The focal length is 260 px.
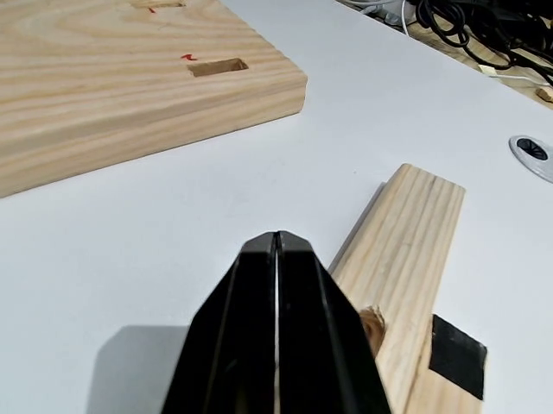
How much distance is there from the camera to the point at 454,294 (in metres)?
0.124

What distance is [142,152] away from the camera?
0.443 feet

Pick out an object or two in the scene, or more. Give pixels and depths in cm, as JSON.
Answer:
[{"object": "loose leg", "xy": [406, 249], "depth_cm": 10.9}]

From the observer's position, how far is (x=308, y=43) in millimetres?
252

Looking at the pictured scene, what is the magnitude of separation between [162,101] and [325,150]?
0.317ft

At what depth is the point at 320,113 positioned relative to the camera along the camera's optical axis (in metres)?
0.190

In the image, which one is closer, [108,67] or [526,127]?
[108,67]

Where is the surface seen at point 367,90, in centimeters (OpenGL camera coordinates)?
(7.7, 11.2, -22.1)

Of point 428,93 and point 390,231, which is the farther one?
point 428,93

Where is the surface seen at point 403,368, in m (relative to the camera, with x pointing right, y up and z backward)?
(0.041, -0.047, -0.084)

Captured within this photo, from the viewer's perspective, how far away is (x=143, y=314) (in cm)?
9.5

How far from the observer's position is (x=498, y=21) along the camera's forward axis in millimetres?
405

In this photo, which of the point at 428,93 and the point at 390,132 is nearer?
the point at 390,132

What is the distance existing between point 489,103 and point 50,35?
1.148 feet

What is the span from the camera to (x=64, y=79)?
12.5 cm

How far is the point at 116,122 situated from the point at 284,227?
9.0cm

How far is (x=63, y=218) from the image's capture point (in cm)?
11.0

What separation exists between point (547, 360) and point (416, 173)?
10.1cm
